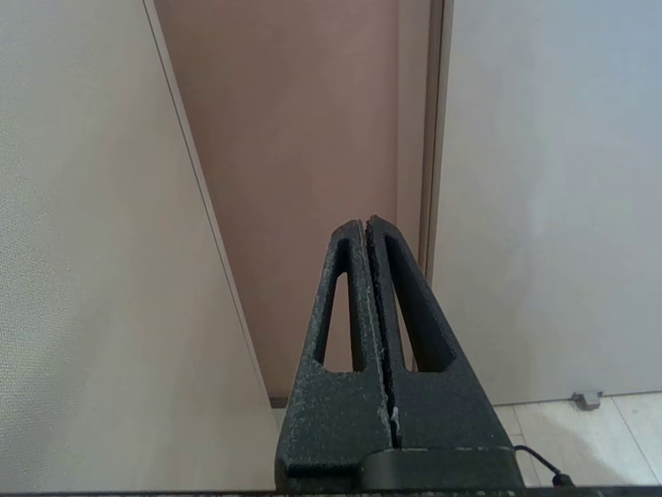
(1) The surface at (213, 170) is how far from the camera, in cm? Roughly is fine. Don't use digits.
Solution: Sixty-six centimetres
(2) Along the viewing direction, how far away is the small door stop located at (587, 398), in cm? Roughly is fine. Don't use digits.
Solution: Eighty-eight centimetres
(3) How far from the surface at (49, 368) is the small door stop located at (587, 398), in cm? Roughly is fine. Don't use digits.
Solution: Ninety-four centimetres
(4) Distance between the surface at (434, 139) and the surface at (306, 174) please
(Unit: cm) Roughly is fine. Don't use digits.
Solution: Nineteen centimetres
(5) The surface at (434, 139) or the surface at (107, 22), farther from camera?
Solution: The surface at (434, 139)
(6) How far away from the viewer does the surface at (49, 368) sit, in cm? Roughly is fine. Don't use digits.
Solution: Twenty-six centimetres
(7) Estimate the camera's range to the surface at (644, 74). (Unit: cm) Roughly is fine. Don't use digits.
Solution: Fifty-one centimetres
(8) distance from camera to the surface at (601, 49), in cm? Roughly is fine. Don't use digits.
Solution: Fifty centimetres
